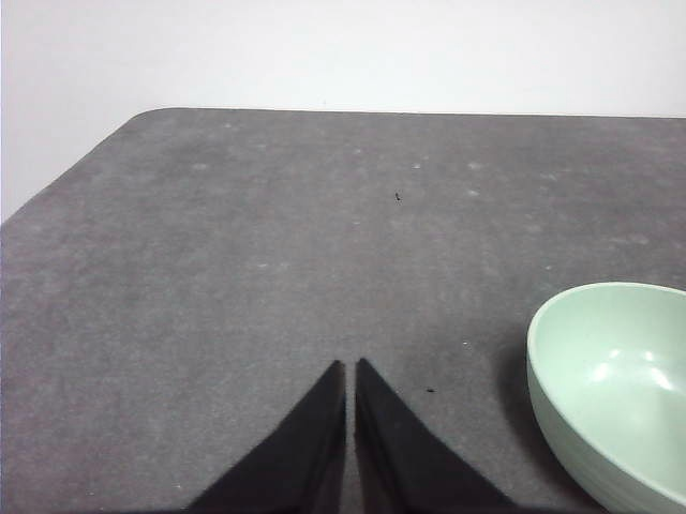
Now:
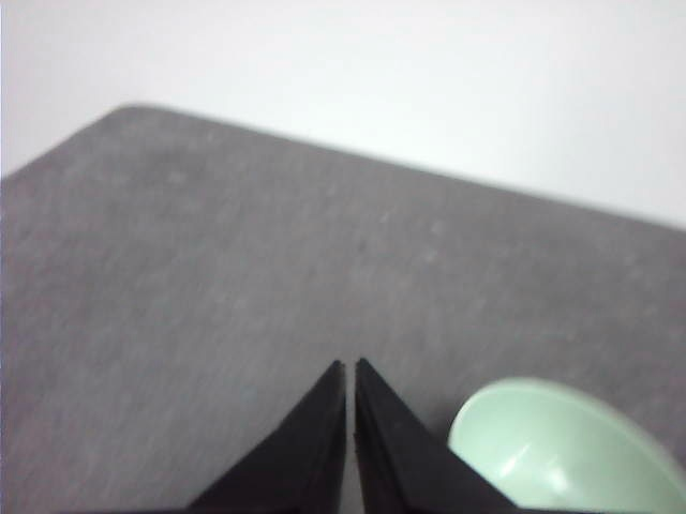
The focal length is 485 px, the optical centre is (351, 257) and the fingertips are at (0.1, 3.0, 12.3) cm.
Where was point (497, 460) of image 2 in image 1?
[587, 366]
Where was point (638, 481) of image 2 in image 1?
out of view
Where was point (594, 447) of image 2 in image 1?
out of view
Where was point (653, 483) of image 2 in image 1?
out of view
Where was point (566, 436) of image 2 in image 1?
[662, 329]
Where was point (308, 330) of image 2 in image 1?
[355, 281]
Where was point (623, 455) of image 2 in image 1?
out of view
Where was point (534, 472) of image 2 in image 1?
[632, 372]
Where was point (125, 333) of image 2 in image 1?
[173, 311]
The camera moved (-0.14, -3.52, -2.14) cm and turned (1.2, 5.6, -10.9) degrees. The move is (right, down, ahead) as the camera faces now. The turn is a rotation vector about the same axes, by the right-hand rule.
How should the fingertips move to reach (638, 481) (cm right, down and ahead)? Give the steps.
Match in image 1: out of view, so can't triangulate
Depth ≈ 27.9 cm
Right of the camera = (x - centre x) · depth / focal length = (638 - 351) · 27.9 / 485 = 16.5 cm
Down from the camera = (y - centre y) · depth / focal length = (481 - 257) · 27.9 / 485 = 12.9 cm
From the fingertips = (right, down, depth) - fingertips = (16.5, 12.9, 27.9) - (0.1, 3.0, 12.3) = (16.4, 9.9, 15.6) cm
Between the fingers? no
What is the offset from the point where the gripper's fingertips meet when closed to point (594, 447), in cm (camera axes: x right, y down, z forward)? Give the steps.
Match in image 1: out of view, so can't triangulate
Depth ≈ 29.6 cm
Right of the camera ≈ 14.7 cm
Down from the camera ≈ 11.5 cm
From the fingertips = (right, down, depth) - fingertips = (14.7, 11.5, 29.6) - (0.1, 3.0, 12.3) = (14.6, 8.5, 17.3) cm
Between the fingers? no
